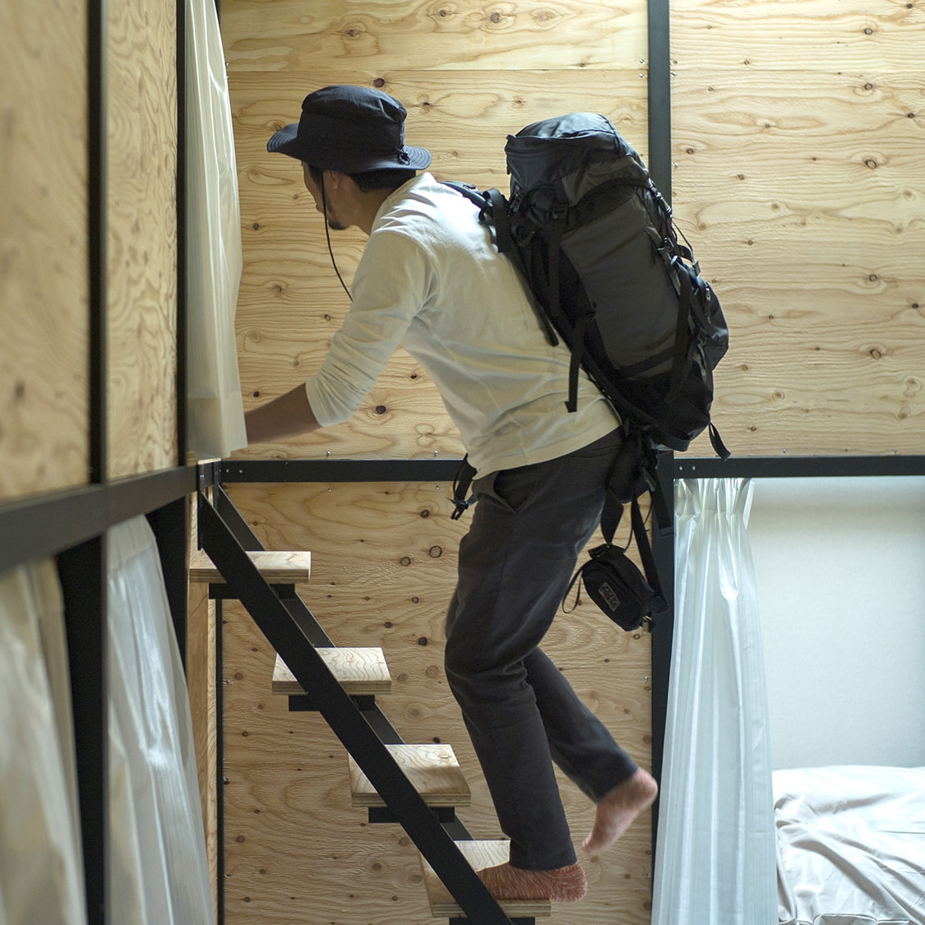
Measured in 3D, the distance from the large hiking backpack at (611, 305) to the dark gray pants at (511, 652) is 0.77 m.
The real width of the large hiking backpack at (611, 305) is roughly 0.35 m.
